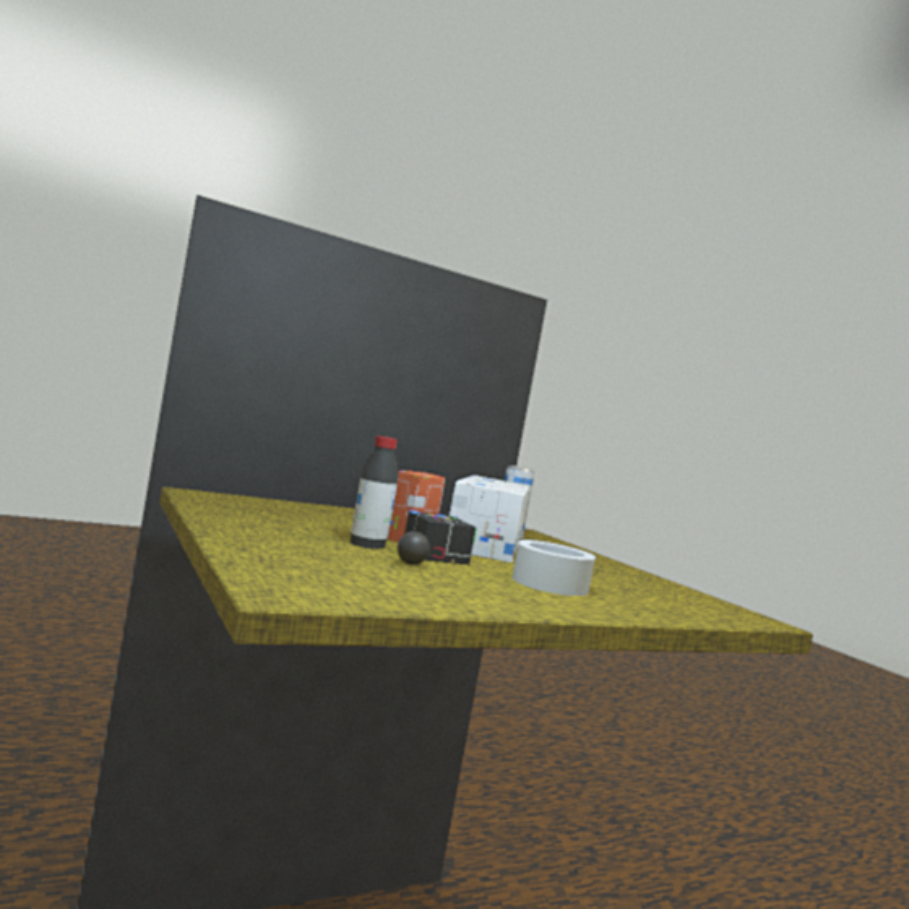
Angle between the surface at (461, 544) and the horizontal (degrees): 90 degrees
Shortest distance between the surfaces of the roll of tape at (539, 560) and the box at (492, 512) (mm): 75 millimetres
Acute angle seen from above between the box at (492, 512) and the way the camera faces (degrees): 8 degrees
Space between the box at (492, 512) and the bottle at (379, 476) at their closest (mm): 112 millimetres
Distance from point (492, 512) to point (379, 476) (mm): 200 millimetres
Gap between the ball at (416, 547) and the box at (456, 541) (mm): 20 millimetres
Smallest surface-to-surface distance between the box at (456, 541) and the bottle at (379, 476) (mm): 30 millimetres
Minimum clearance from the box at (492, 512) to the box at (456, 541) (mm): 23 millimetres
